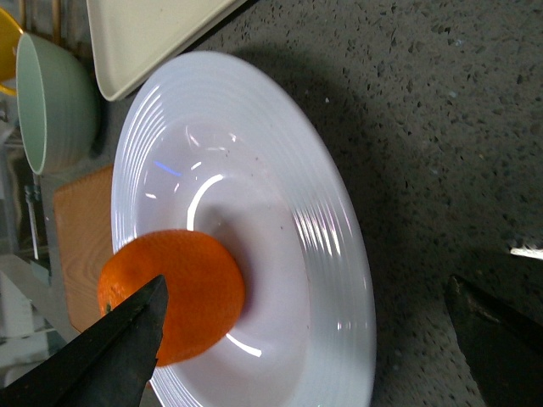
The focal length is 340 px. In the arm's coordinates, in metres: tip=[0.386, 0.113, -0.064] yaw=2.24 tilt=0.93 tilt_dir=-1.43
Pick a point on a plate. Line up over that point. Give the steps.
Plate: at (221, 157)
Going straight down, the gripper lands at: (333, 273)
Offset right in the picture ~ -0.092 m
Offset up in the picture ~ 0.040 m
Picture right, in the arm's axes = (cos(yaw), sin(yaw)) = (cos(2.24), sin(2.24)) = (-0.620, 0.784)
Picture up, in the arm's axes = (-sin(yaw), cos(yaw)) = (-0.784, -0.620)
Move = offset right * picture right + offset up * picture up = -0.092 * (-0.620, 0.784) + 0.040 * (-0.784, -0.620) = (0.026, -0.097) m
Target = tip + move = (0.386, 0.113) + (0.026, -0.097) = (0.412, 0.016) m
Distance to move = sqrt(0.026**2 + (-0.097)**2) = 0.100 m
Lined up already (within 0.02 m)? 0.100 >= 0.02, so no
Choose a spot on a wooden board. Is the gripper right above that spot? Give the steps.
Wooden board: at (81, 203)
Going straight down, the gripper lands at: (333, 273)
Offset right in the picture ~ -0.367 m
Offset up in the picture ~ -0.009 m (measured parallel to the ground, though from here the point appears above the landing spot)
Picture right, in the arm's axes = (cos(yaw), sin(yaw)) = (cos(2.24), sin(2.24)) = (-0.620, 0.784)
Picture up, in the arm's axes = (-sin(yaw), cos(yaw)) = (-0.784, -0.620)
Move = offset right * picture right + offset up * picture up = -0.367 * (-0.620, 0.784) + (-0.009) * (-0.784, -0.620) = (0.235, -0.282) m
Target = tip + move = (0.386, 0.113) + (0.235, -0.282) = (0.621, -0.169) m
Distance to move = sqrt(0.235**2 + (-0.282)**2) = 0.367 m
Lined up (within 0.02 m)? 0.367 >= 0.02, so no
